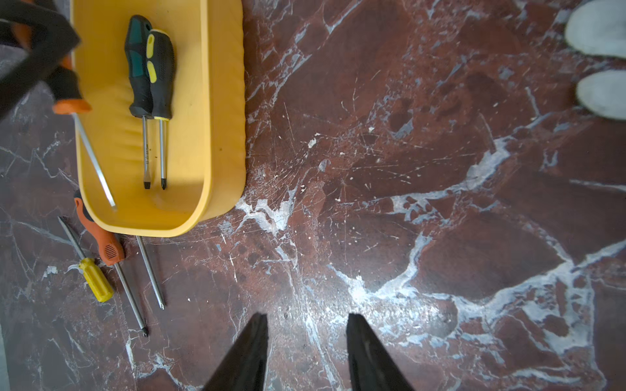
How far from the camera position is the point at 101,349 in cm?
32.7

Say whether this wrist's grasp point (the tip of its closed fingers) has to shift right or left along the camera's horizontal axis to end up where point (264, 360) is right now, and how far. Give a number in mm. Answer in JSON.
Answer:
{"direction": "left", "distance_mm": 18}

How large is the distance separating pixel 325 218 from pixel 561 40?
194 millimetres

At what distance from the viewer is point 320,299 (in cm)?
20.5

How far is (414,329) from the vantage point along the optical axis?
179 millimetres

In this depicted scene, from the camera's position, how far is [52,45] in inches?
5.34

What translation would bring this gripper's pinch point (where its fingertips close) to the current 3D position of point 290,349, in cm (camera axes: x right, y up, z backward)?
(-1.5, -9.0, -12.3)

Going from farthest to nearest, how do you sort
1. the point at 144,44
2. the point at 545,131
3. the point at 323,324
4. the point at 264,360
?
the point at 144,44, the point at 323,324, the point at 545,131, the point at 264,360

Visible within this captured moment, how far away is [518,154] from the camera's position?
15.2cm

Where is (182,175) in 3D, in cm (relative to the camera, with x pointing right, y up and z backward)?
(-14.1, 2.3, -25.3)

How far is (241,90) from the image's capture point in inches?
8.24

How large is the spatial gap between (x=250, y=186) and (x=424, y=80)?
6.87 inches

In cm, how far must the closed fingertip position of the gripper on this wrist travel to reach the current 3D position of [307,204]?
12.0

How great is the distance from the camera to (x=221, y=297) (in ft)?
0.80

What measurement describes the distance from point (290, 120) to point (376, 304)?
0.17 meters

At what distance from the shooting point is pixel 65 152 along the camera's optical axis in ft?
1.11

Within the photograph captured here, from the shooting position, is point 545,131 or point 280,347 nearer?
point 545,131

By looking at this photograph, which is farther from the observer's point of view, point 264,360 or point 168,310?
point 168,310

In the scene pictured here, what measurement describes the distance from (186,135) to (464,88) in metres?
0.26

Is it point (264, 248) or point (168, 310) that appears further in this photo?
point (168, 310)

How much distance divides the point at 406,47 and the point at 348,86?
50mm

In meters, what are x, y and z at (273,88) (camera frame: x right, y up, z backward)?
(-0.031, 0.098, -0.213)

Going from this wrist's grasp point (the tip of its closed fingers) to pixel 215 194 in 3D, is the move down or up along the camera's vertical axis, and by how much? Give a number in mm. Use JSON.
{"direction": "up", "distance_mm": 53}

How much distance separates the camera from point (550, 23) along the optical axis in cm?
14.4

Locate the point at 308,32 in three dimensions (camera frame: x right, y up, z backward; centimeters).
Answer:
(0.3, 13.9, -19.9)

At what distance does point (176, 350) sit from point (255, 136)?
0.26 m

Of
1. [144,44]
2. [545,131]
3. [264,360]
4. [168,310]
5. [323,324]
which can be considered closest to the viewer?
[264,360]
